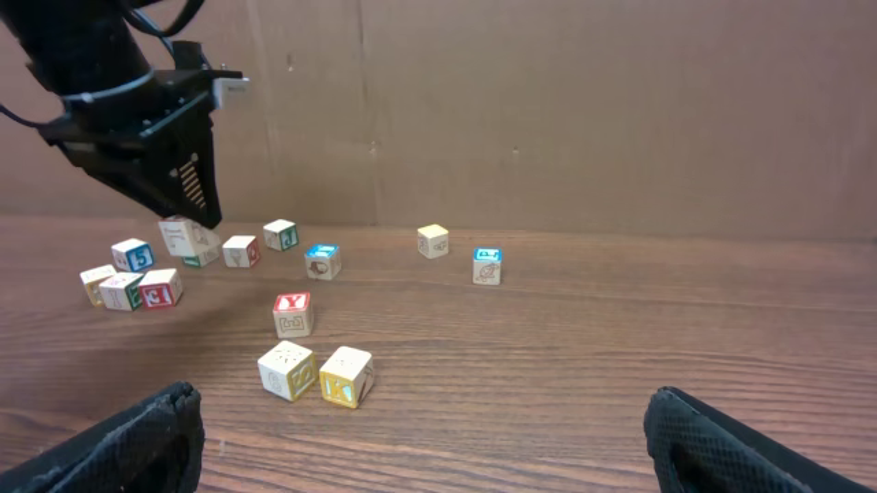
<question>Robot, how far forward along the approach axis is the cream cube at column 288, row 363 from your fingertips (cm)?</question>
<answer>19.5</answer>
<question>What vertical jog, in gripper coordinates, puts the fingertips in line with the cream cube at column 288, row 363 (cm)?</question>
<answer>15.0 down</answer>
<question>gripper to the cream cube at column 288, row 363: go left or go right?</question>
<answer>left</answer>
